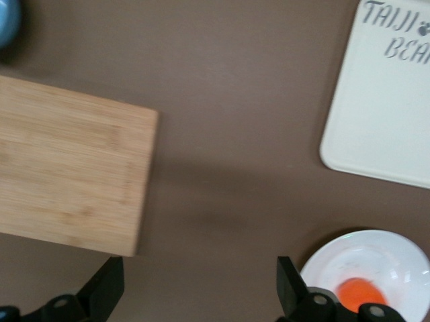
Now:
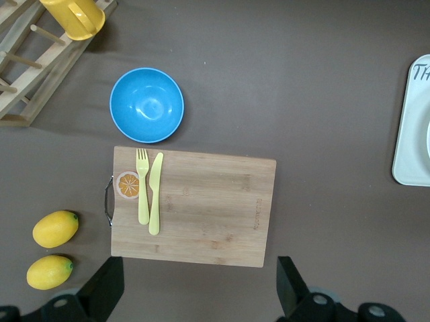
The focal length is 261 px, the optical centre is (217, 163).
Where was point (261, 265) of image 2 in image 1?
[131, 254]
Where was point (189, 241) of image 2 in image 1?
[31, 208]
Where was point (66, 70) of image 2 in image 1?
out of view
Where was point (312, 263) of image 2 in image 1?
[201, 260]
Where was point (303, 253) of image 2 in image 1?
[190, 245]
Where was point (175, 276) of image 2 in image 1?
[15, 254]
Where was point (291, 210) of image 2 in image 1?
[177, 185]
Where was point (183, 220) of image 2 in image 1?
[23, 179]
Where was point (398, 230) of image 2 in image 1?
[321, 230]
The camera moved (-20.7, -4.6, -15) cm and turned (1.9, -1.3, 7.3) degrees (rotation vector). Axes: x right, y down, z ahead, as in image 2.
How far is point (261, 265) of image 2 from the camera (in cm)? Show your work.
In image 1: (131, 254)
Lens distortion: small
Without the rotation = (131, 254) rotated by (-1.9, 1.3, -7.3) degrees = (149, 273)
Parallax in x = 149 − 261 = -112 px
Pixels from centre = 149 − 217 = -68 px
Depth = (focal length × move right − pixels from centre × move ahead) ÷ parallax = (261 × (-20.7) − (-68) × (-15)) ÷ (-112) = (-5402.7 − 1020) ÷ (-112) = -6422.7 ÷ (-112) = 57.3 cm
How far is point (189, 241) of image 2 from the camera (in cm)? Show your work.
In image 1: (31, 208)
Lens distortion: small
Without the rotation = (31, 208) rotated by (-1.9, 1.3, -7.3) degrees = (46, 239)
Parallax in x = 46 − 189 = -143 px
Pixels from centre = 46 − 217 = -171 px
Depth = (focal length × move right − pixels from centre × move ahead) ÷ parallax = (261 × (-20.7) − (-171) × (-15)) ÷ (-143) = (-5402.7 − 2565) ÷ (-143) = -7967.7 ÷ (-143) = 55.7 cm
